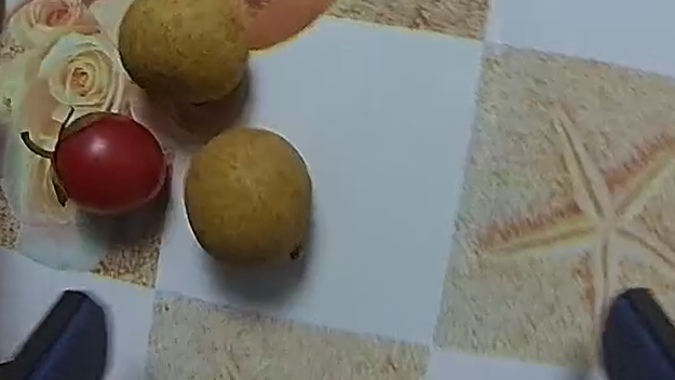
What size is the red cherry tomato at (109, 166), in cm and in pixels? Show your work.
Physical span ≈ 2.1 cm
Opposite edges: (109, 112), (109, 216)
Span in the image = 216 - 112 = 104 px
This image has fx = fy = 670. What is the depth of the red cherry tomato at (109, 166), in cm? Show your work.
Depth = focal length · physical span / span in the image = 670 · 2.1 / 104 = 13.5 cm
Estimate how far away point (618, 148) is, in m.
0.135
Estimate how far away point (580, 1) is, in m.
0.138
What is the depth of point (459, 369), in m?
0.135
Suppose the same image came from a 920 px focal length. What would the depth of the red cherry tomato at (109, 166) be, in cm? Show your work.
Depth = focal length · physical span / span in the image = 920 · 2.1 / 104 = 18.6 cm
